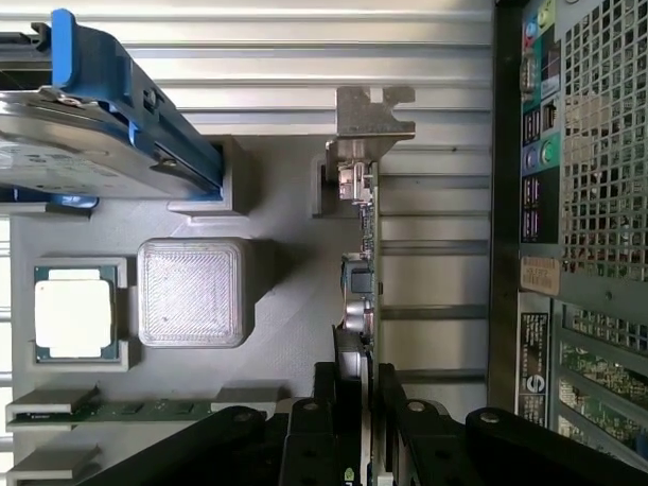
The segment joining the memory stick seen at (123, 411) and the processor chip seen at (74, 316) has a length of 5.9 cm.
The segment joining the gpu seen at (364, 276) and the surface at (342, 52) has a length of 15.4 cm.
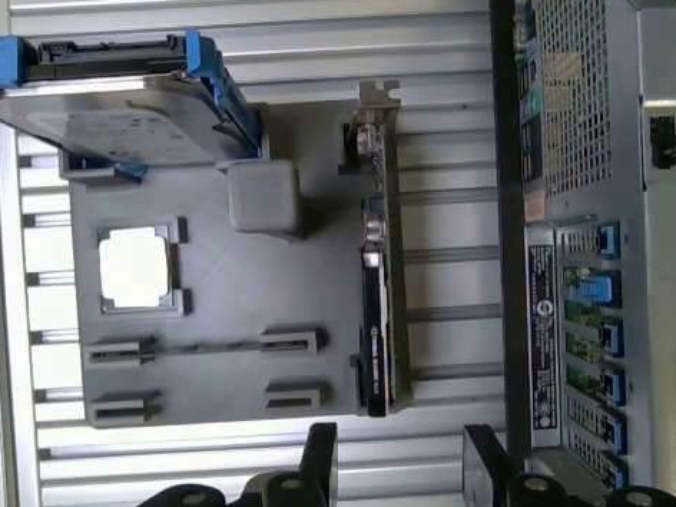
The segment joining the graphics card seen at (375, 305) and the silver hard drive seen at (103, 112) has a length of 16.0 cm.
The segment joining the square processor chip seen at (136, 268) and the surface at (619, 168) has a length of 28.1 cm.
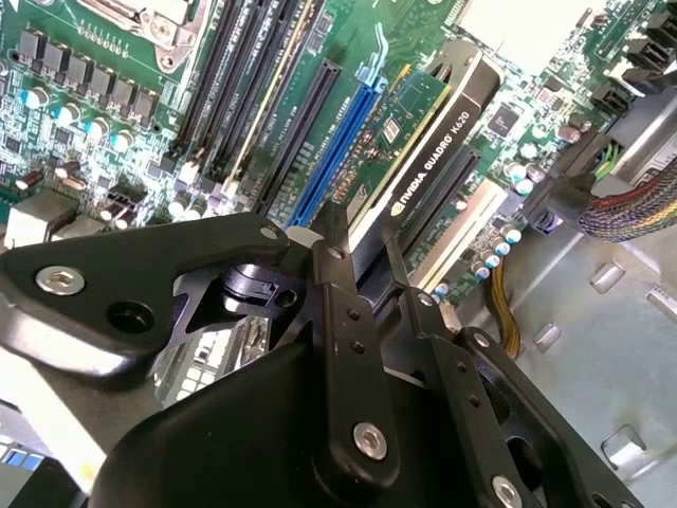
The segment joining the green motherboard seen at (95, 118) and the gpu seen at (436, 135) has a length of 17.1 cm.
The segment joining the surface at (272, 207) and the surface at (523, 336) has a length of 14.7 cm.
